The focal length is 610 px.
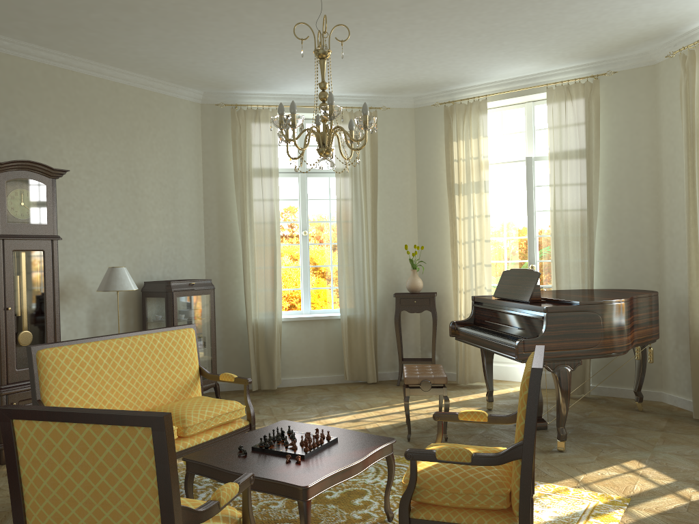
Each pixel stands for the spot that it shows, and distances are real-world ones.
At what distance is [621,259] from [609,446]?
2.34 m

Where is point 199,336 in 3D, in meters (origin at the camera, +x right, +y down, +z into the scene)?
(-1.61, 0.80, 6.52)

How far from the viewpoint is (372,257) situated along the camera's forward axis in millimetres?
7592

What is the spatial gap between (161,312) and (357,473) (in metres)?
3.70

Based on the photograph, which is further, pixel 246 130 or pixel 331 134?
pixel 246 130

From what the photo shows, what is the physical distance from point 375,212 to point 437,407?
2.54 metres

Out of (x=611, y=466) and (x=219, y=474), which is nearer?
(x=219, y=474)

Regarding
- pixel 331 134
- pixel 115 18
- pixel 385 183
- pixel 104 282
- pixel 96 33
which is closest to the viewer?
pixel 331 134

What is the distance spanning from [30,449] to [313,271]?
230 inches

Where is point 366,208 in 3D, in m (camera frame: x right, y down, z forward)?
(0.21, -0.67, 7.51)

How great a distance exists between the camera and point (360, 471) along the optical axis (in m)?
3.26

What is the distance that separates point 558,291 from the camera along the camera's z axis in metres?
6.06

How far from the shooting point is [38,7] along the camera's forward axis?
4740 millimetres

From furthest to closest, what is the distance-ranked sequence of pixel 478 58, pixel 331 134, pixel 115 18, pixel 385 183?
pixel 385 183 > pixel 478 58 > pixel 115 18 > pixel 331 134

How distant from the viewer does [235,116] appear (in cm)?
720

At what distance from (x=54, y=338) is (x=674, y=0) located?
591 centimetres

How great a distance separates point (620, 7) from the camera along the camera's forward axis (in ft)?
16.5

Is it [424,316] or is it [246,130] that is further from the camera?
[424,316]

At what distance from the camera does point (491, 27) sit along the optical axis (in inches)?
213

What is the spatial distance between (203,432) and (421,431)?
2.14m

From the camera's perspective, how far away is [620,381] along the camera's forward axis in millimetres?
6504

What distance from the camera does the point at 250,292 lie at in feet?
23.9

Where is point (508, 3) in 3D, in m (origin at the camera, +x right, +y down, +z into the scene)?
(1.29, -2.09, 4.90)
